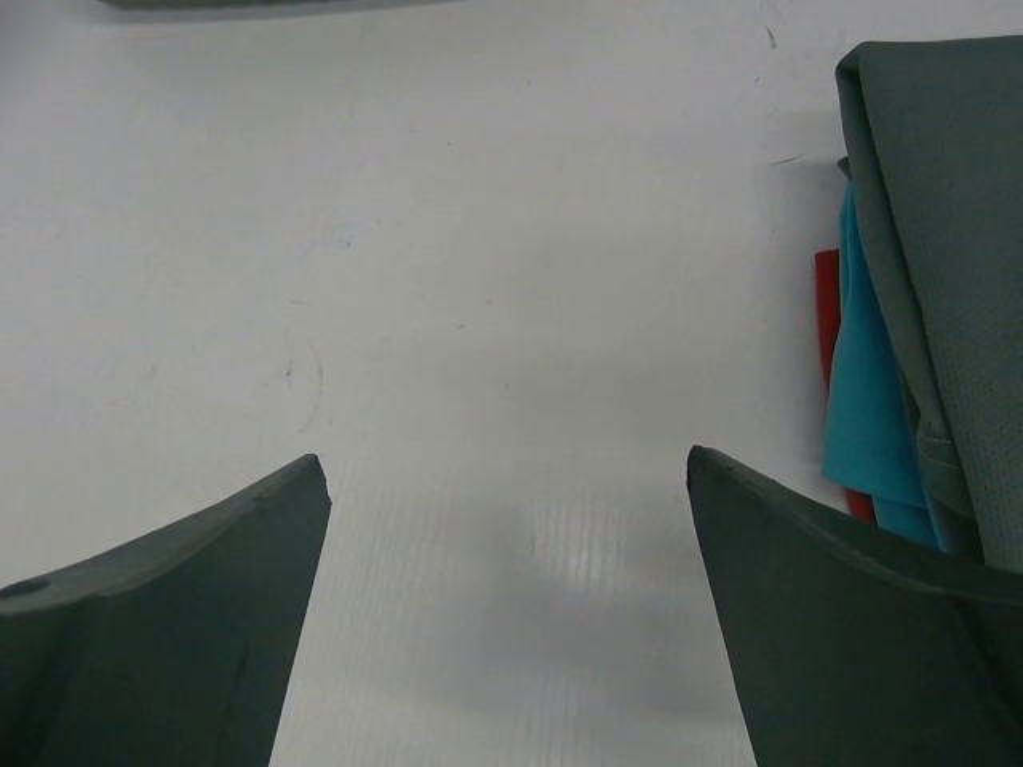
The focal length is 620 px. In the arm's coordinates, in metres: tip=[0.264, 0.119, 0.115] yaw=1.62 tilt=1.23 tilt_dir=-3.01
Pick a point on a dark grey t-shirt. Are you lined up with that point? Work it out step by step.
Dark grey t-shirt: at (945, 192)
Spot straight below the gripper: (570, 521)
Error right in the picture: about 0.116 m
Error up in the picture: about 0.073 m
Picture right, in the arm's axes = (cos(yaw), sin(yaw)) = (cos(1.62), sin(1.62)) = (-0.049, 0.999)
Picture up, in the arm's axes = (-sin(yaw), cos(yaw)) = (-0.999, -0.049)
Move = error right * picture right + error up * picture up = 0.116 * (-0.049, 0.999) + 0.073 * (-0.999, -0.049) = (-0.079, 0.112) m
Goal = tip + move = (0.264, 0.119) + (-0.079, 0.112) = (0.185, 0.231) m
Length of the move = sqrt((-0.079)^2 + 0.112^2) = 0.137 m
Lined up (within 0.02 m)? 0.137 >= 0.02, so no
